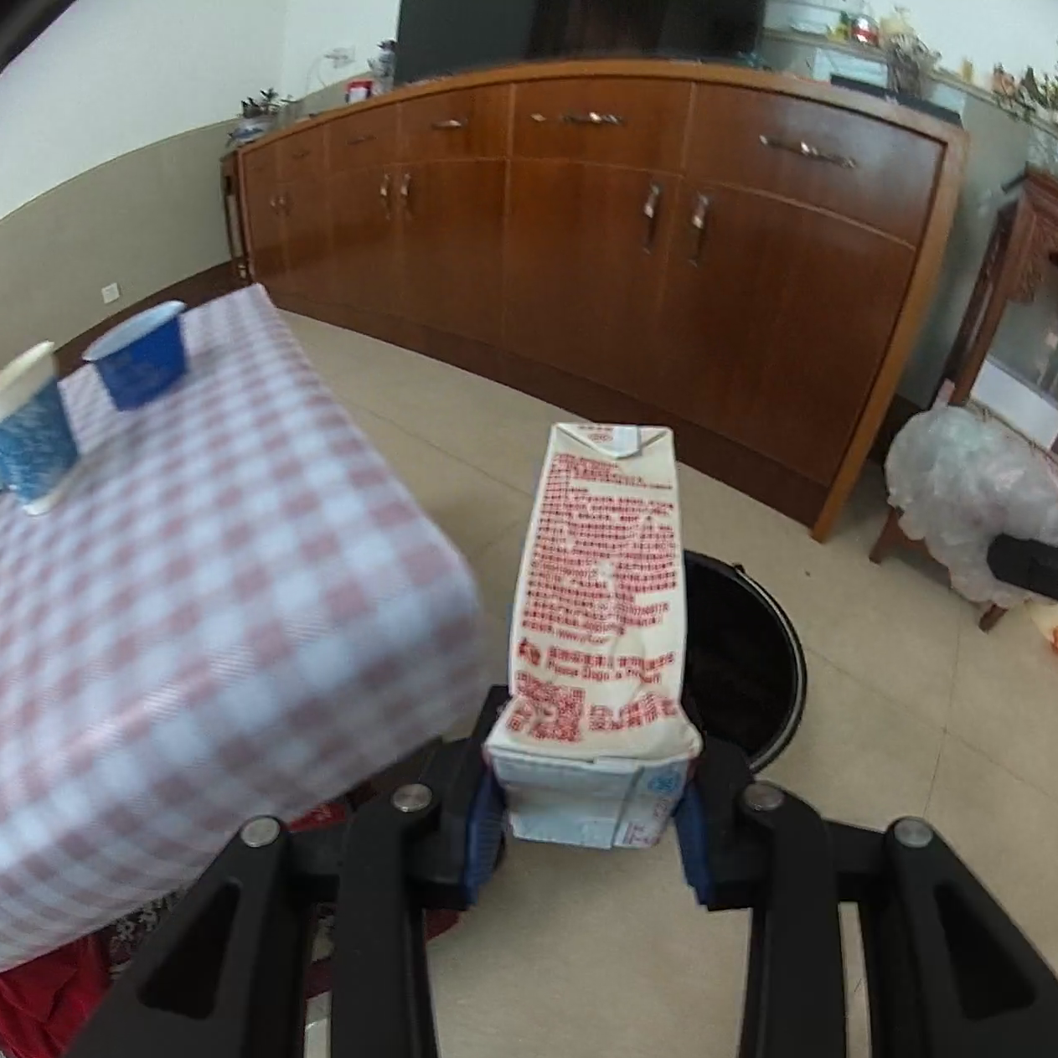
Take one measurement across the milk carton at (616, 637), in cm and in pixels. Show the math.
Physical size: about 3.4 cm
Edges: (511, 617), (685, 651)
Size in pixels = sqrt((685 - 511)^2 + (651 - 617)^2) = 177 px
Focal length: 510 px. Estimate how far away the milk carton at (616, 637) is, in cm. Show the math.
Depth = focal length * physical size / size in pixels = 510 * 3.4 / 177 = 9.8 cm
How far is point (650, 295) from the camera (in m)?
0.81
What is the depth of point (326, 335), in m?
1.40
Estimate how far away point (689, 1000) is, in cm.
39.0
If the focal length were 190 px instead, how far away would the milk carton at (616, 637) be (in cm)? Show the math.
Depth = focal length * physical size / size in pixels = 190 * 3.4 / 177 = 3.6 cm
